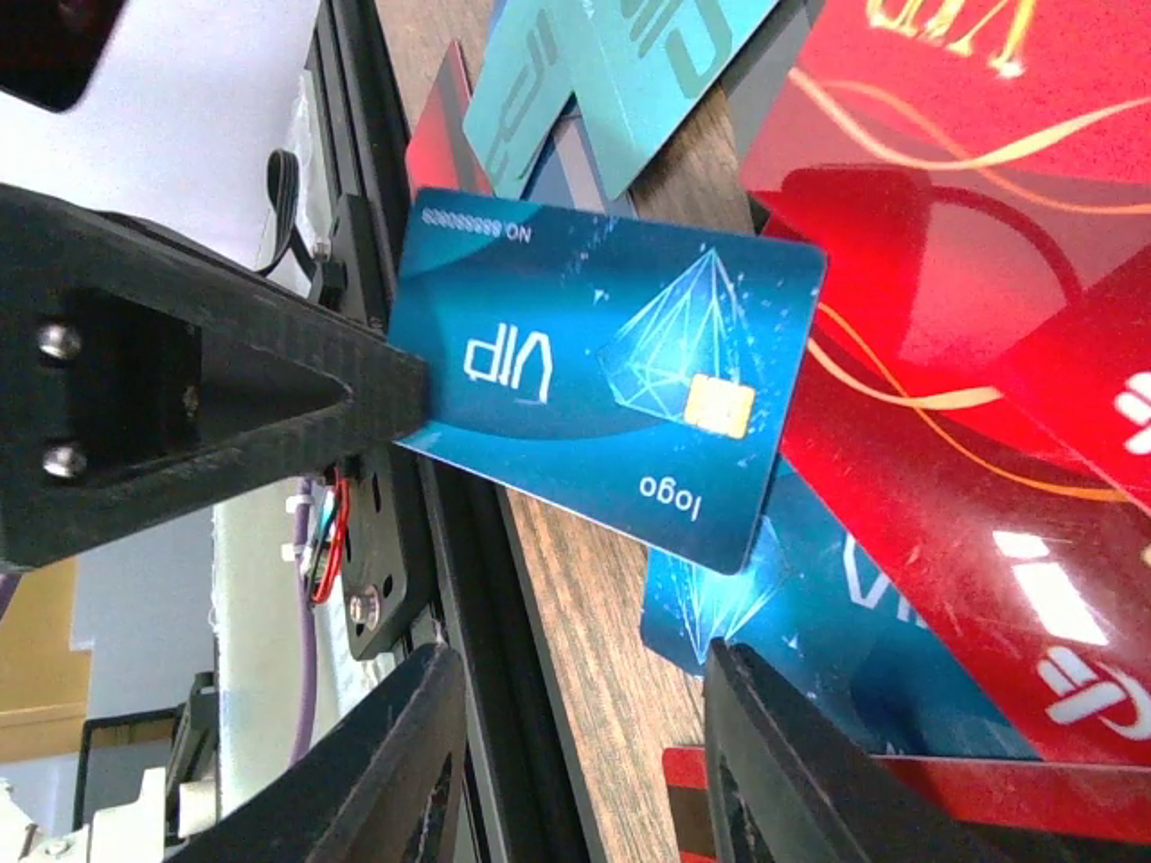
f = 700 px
I'm curious, is the blue card at (614, 358) narrower than 3.5 centimetres?
1: Yes
2: No
2
The reddish card at (954, 144) is fixed in place; which horizontal direction should the blue card at (614, 358) be shifted to reach it?
1: left
2: right
2
If you start at the reddish card at (954, 144) and move toward the blue card at (614, 358) in the picture, do you go down or up?
1: down
2: up
1
